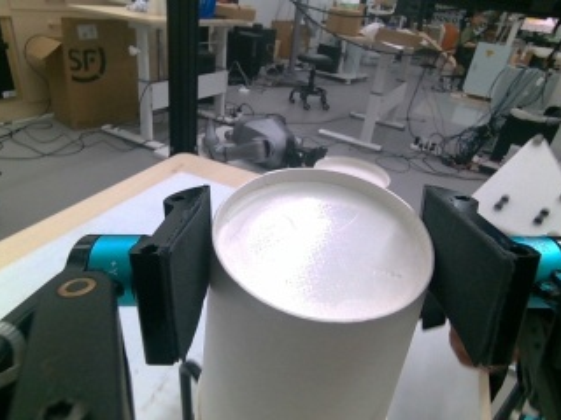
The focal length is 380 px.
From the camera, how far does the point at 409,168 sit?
248.0cm

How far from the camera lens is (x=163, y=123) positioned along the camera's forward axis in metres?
2.536

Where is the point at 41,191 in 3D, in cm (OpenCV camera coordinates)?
(-111.0, -8.5, 176.0)

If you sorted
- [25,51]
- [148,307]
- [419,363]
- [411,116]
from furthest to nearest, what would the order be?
[411,116]
[25,51]
[419,363]
[148,307]

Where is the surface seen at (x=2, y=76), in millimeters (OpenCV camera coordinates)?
(-1719, -830, 2343)

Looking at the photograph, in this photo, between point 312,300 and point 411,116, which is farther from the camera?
point 411,116

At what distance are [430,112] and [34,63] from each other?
3240 mm

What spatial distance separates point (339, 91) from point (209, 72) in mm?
1897

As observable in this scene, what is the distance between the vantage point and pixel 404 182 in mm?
2283

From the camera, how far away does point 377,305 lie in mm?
83

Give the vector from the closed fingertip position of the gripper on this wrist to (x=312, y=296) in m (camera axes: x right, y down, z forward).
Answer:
(-0.003, 0.012, -0.030)

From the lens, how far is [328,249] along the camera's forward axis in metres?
0.095

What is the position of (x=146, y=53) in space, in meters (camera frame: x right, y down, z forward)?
(-0.729, -0.853, 2.063)

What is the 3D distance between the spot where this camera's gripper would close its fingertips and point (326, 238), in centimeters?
1.6

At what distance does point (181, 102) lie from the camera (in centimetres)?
139.3

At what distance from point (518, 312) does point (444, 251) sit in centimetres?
2.3

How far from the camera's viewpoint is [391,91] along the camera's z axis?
2758mm

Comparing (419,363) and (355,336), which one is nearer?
(355,336)

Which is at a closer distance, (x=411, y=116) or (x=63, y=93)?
(x=63, y=93)

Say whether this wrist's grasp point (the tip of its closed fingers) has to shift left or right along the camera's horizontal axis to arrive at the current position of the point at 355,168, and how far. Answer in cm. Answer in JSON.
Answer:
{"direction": "right", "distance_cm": 4.3}

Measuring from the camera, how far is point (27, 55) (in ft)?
7.683

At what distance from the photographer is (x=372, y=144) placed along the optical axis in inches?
107.16

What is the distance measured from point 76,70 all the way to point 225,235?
265.0cm

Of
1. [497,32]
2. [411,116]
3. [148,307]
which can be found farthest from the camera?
[497,32]

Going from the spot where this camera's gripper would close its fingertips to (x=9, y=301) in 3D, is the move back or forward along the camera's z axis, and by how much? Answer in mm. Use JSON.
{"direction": "forward", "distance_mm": 270}

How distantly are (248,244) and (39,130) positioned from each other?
276.5 cm

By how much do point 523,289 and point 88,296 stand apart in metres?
0.079
